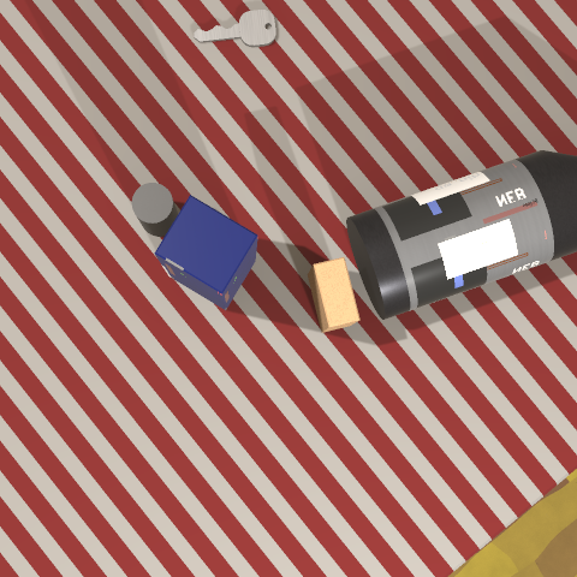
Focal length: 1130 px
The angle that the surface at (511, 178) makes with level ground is 38 deg.
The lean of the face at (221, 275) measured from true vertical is 89 deg.
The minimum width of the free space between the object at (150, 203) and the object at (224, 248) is 1.2 cm.
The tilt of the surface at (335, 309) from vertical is 90 deg.
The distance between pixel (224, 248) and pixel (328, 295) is 8.2 cm.
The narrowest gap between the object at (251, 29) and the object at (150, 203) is 9.9 cm.
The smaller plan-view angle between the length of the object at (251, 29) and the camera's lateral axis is 7 deg.
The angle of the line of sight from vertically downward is 6 deg.
